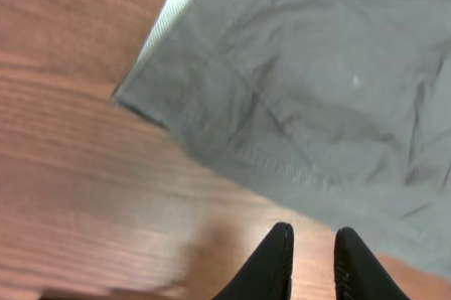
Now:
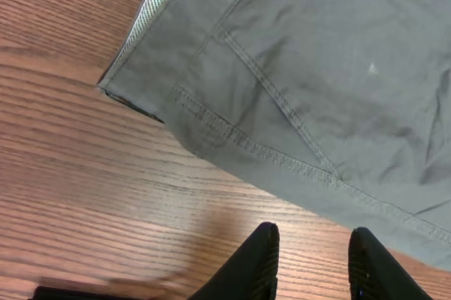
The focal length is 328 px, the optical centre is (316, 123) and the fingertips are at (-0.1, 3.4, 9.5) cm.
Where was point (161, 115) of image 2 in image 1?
[168, 123]
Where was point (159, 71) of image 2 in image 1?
[166, 85]
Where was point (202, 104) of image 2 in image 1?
[204, 114]
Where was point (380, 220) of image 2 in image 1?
[369, 223]
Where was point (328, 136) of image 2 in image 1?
[318, 142]
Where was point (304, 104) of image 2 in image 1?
[296, 113]
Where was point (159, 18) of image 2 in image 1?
[168, 38]
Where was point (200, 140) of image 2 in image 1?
[202, 148]
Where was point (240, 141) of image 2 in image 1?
[238, 148]
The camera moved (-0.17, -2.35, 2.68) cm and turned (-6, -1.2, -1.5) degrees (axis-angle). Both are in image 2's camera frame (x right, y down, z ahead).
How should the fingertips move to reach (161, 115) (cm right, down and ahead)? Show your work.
Same point in image 1: (168, 123)
Lens distortion: small
Corrected for the turn = (168, 123) rotated by (6, 1.2, 1.5) degrees = (176, 85)
Disparity in y = 85 - 115 = -30 px
Pixels from centre = 85 - 123 = -38 px
Depth = (focal length · move down - pixels from centre · move ahead) / disparity = (328 · (-2.35) - (-38) · 2.68) / (-30) = (-770.8 - (-101.84)) / (-30) = -668.96 / (-30) = 22.3 cm
Right of the camera = (x - centre x) · depth / focal length = (161 - 316) · 22.3 / 328 = -10.5 cm
Down from the camera = (y - centre y) · depth / focal length = (115 - 123) · 22.3 / 328 = -0.5 cm
Offset = (right, down, depth) - fingertips = (-10.5, -0.5, 22.3) - (-0.1, 3.4, 9.5) = (-10.4, -3.9, 12.8) cm
Between the fingers? no
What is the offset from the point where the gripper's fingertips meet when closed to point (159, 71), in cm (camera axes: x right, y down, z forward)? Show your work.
Same point in image 1: (166, 85)
Lens distortion: small
Corrected for the turn = (166, 85) rotated by (6, 1.2, 1.5) degrees = (173, 46)
Disparity in y = 46 - 71 = -25 px
Pixels from centre = 46 - 123 = -77 px
Depth = (focal length · move down - pixels from centre · move ahead) / disparity = (328 · (-2.35) - (-77) · 2.68) / (-25) = (-770.8 - (-206.36)) / (-25) = -564.44 / (-25) = 22.6 cm
Right of the camera = (x - centre x) · depth / focal length = (159 - 316) · 22.6 / 328 = -10.8 cm
Down from the camera = (y - centre y) · depth / focal length = (71 - 123) · 22.6 / 328 = -3.6 cm
Offset = (right, down, depth) - fingertips = (-10.8, -3.6, 22.6) - (-0.1, 3.4, 9.5) = (-10.7, -7.0, 13.1) cm
Between the fingers? no
